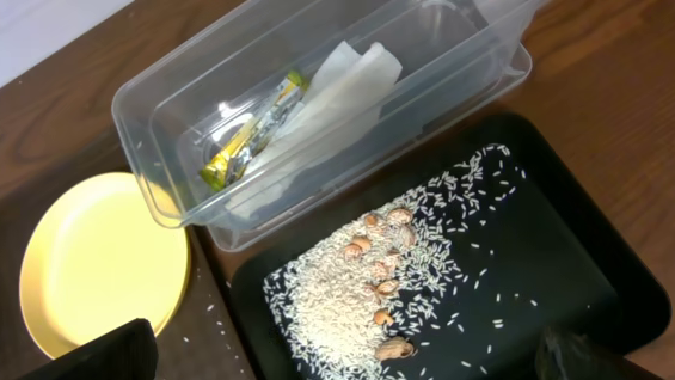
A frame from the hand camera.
[request] Turning the photo upside down by spinning it 180 degrees, on which side would the yellow plate located at (104, 264) appear, right or left?
[reply] right
[request] Which way should the wrist camera pan, left or right, to bring the yellow plate located at (104, 264) to the middle of the image?
[reply] left
[request] Say the dark serving tray located at (564, 262) is blown rightward. Does it drift toward the edge or the middle of the image?
[reply] the edge
